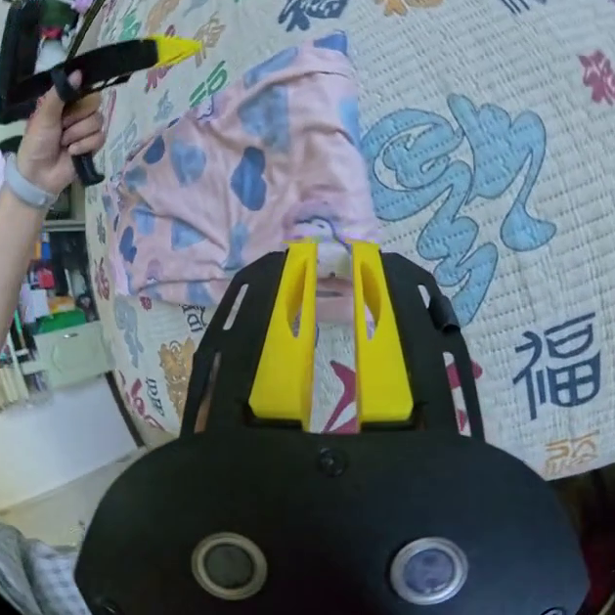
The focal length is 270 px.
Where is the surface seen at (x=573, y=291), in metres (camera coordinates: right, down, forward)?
(0.174, 0.000, 0.129)

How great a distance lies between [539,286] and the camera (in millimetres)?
140

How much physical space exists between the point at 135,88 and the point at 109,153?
0.517ft

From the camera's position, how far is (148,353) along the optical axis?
1.591 ft

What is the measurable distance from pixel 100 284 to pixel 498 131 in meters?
0.800

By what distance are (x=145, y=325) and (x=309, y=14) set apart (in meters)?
0.519

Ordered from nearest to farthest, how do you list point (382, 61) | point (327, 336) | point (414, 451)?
point (414, 451)
point (382, 61)
point (327, 336)

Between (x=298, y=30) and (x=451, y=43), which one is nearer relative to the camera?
(x=451, y=43)

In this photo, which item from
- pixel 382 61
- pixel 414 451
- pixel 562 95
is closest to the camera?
pixel 414 451

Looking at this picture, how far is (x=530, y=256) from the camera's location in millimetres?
139

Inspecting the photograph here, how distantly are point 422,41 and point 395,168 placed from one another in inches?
4.18

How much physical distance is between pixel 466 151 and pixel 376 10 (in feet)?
0.486

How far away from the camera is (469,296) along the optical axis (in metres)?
0.167

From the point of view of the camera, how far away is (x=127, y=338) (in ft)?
1.769

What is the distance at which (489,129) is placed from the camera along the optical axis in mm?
128

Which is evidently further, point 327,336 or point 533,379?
point 327,336

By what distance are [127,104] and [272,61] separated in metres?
0.413

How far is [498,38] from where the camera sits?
97 mm

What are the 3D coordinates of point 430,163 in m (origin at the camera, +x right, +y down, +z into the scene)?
(0.083, -0.095, 0.156)

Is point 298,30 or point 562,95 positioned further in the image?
point 298,30

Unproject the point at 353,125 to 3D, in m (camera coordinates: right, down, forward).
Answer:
(0.032, -0.133, 0.171)

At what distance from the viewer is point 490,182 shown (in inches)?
5.46

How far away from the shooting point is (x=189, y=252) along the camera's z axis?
11.99 inches
